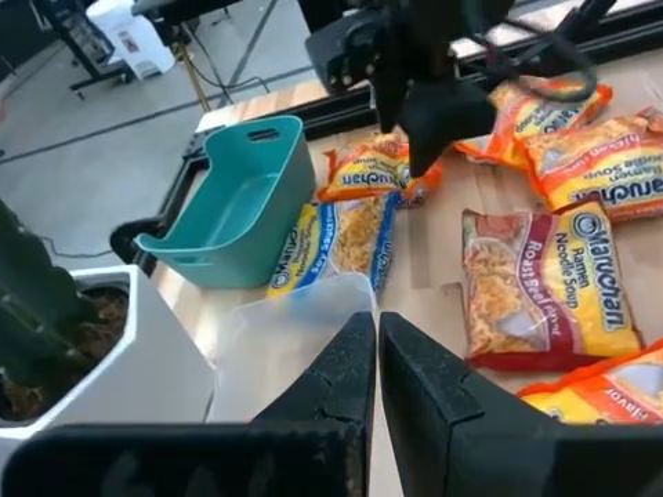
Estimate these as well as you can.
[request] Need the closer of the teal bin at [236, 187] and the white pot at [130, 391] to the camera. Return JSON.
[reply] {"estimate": "white pot"}
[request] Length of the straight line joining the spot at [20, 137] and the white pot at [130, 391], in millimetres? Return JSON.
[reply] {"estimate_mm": 4866}
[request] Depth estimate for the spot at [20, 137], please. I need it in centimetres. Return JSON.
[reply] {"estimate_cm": 413.3}
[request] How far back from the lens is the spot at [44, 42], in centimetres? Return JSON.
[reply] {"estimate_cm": 506.4}
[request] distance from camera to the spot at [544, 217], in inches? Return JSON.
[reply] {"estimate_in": 13.5}
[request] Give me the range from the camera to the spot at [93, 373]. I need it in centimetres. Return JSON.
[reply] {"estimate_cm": 26.0}
